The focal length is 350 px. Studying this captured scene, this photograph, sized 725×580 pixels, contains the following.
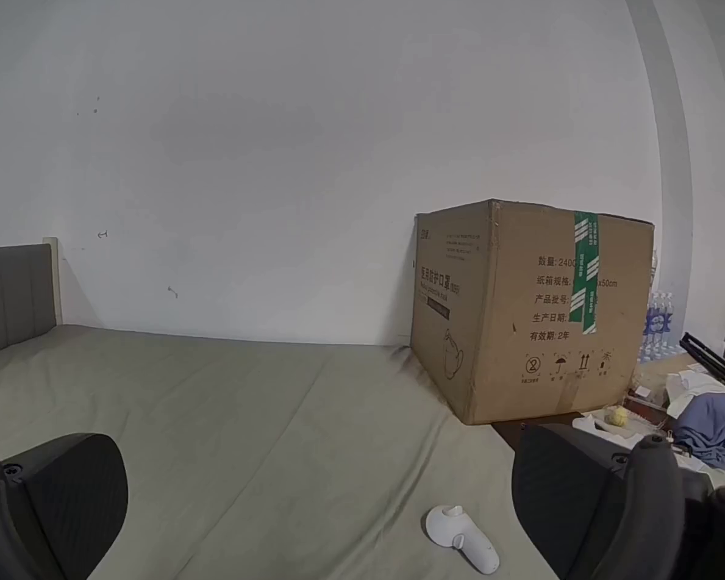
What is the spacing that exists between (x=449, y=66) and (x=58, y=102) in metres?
1.737

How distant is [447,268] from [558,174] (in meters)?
0.854

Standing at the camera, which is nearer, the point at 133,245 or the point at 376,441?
the point at 376,441

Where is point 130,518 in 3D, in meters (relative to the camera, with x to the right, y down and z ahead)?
(-0.308, 0.330, 0.343)

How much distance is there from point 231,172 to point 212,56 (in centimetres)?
51.0

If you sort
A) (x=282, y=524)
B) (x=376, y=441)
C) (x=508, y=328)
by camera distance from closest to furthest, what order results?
1. (x=282, y=524)
2. (x=376, y=441)
3. (x=508, y=328)

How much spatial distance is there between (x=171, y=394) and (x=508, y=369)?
791 millimetres

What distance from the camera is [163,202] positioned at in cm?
114.7

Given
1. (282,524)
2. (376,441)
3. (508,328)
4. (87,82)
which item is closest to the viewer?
(282,524)

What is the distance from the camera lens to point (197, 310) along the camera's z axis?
1226 mm

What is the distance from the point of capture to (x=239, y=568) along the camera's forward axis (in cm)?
31.7

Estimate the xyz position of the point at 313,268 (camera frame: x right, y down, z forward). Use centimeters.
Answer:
(-17.8, -7.8, 125.7)

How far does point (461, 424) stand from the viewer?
0.745m

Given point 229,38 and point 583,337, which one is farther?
point 229,38

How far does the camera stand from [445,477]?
54.7 centimetres

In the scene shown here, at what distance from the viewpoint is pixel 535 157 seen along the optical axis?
129.8 centimetres

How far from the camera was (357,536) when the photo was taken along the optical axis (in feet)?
1.321

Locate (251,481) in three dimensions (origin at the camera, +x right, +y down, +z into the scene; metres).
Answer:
(-0.170, 0.315, 0.491)

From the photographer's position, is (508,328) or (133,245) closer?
(508,328)

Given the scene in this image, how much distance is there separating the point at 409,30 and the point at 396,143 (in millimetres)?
512

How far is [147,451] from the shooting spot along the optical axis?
0.506 m

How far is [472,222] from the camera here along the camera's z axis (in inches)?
30.24

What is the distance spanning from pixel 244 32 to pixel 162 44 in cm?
36.6
